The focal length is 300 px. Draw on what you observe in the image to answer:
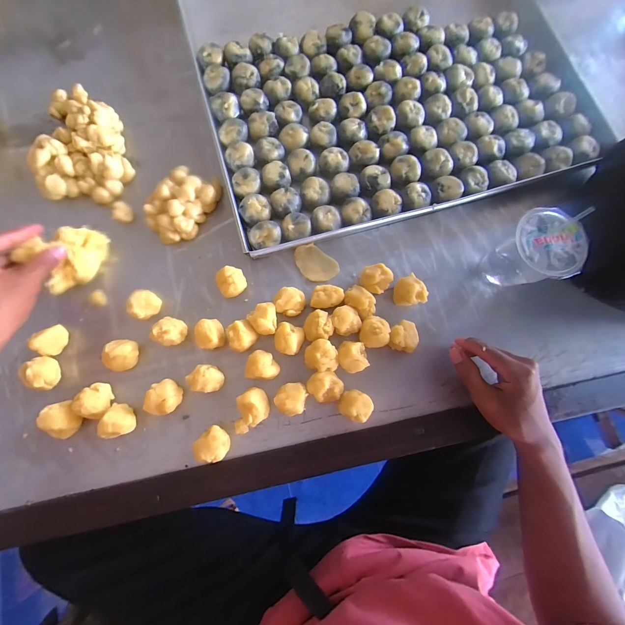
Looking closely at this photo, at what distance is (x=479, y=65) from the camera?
1.405 feet

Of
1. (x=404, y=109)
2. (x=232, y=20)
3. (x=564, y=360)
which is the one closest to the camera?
(x=564, y=360)

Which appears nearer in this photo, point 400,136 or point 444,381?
point 444,381

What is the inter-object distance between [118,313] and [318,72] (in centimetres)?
42.3

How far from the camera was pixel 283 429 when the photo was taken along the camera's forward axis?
0.339 metres

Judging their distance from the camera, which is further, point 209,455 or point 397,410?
point 397,410

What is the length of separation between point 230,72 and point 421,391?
49.2 cm

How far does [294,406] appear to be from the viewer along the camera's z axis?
316 mm

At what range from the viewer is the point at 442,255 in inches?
15.26

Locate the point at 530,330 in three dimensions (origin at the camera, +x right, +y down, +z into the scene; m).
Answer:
(0.273, 0.022, 0.376)

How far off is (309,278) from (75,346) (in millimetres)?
292

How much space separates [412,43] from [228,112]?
0.280 meters

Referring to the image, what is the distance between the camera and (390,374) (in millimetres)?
359

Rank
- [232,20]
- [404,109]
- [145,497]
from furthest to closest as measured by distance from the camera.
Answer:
[232,20]
[404,109]
[145,497]

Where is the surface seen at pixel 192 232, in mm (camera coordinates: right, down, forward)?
(-150, -100, 376)

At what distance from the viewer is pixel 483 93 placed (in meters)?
0.418

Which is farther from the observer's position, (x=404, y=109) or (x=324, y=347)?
(x=404, y=109)

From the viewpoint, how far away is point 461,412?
33.2 cm

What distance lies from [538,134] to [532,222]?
0.201 m

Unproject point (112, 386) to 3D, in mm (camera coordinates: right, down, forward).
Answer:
(-228, 84, 343)

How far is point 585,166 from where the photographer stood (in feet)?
1.406

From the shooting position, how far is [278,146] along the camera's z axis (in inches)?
15.77

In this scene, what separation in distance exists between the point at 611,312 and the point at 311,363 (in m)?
0.385
